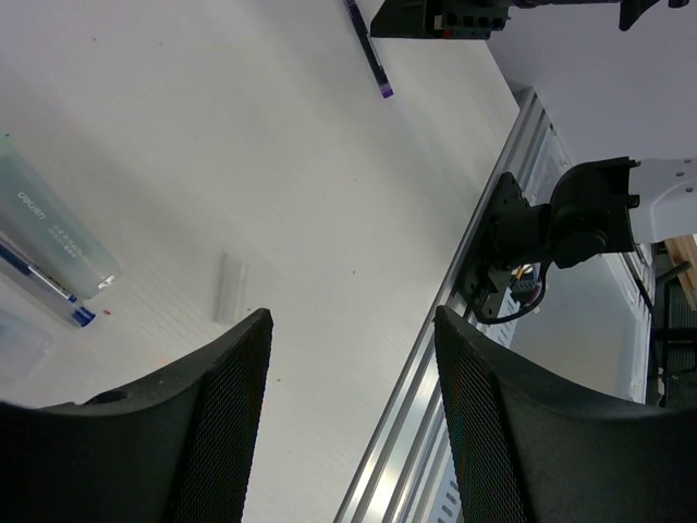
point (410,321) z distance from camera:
15.1 inches
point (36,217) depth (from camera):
8.1 inches
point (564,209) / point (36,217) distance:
16.0 inches
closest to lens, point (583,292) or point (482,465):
point (482,465)
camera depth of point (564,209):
15.8 inches
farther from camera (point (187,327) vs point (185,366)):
point (187,327)
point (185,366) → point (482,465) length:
2.7 inches
